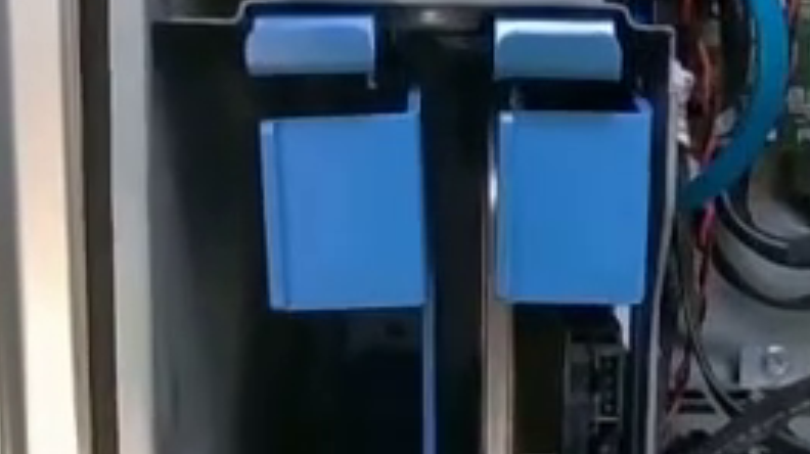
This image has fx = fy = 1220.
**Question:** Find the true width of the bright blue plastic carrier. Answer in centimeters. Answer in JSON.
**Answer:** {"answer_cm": 2}

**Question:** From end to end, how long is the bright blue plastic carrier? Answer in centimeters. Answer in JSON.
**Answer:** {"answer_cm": 4}

